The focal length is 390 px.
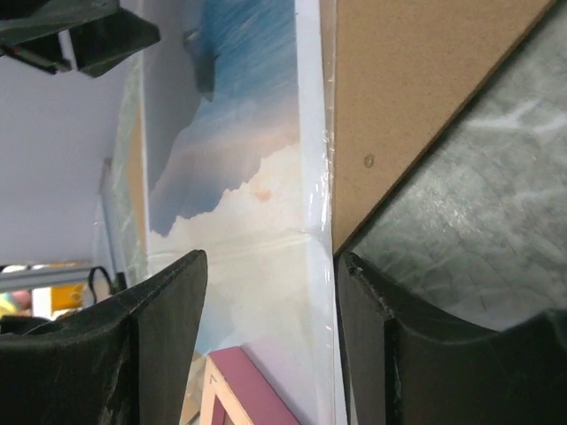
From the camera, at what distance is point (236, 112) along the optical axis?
0.22m

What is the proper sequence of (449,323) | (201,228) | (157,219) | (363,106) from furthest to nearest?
(157,219), (201,228), (363,106), (449,323)

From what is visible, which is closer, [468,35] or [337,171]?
[468,35]

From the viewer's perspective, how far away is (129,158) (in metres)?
0.47

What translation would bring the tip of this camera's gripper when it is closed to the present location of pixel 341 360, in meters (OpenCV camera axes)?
(0.028, 0.042, 0.007)

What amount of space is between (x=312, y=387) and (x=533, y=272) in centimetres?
11.5

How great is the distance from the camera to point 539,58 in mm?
91

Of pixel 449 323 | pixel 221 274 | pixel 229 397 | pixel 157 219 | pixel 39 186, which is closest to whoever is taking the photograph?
pixel 449 323

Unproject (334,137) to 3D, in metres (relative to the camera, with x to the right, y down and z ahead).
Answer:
(0.020, -0.029, 0.150)

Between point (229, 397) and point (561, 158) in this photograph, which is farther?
point (229, 397)

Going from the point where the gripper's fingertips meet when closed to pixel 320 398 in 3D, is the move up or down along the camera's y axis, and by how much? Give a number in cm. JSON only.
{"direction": "down", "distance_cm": 6.5}

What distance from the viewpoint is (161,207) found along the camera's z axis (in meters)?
0.35

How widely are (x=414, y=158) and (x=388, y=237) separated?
3.0 cm

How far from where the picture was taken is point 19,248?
70.8 cm

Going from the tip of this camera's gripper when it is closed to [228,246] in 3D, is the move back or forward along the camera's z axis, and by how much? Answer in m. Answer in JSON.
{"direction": "forward", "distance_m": 0.089}

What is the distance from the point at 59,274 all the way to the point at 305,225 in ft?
2.39

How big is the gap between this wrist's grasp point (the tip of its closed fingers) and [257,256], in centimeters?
5.9

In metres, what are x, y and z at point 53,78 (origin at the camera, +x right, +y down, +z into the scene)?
(-0.290, -0.169, 0.482)

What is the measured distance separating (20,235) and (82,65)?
51.0 centimetres

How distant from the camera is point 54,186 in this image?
62.8 cm

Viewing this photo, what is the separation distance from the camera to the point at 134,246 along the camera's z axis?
482 mm

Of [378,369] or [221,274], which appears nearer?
[378,369]

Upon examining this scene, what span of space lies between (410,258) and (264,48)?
126 millimetres

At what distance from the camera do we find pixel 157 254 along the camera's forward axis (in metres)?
0.37

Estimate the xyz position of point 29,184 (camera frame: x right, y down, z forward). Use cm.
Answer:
(-40.0, -4.4, 60.4)

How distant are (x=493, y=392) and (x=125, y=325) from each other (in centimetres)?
6.5

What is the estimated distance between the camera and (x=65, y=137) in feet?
1.84
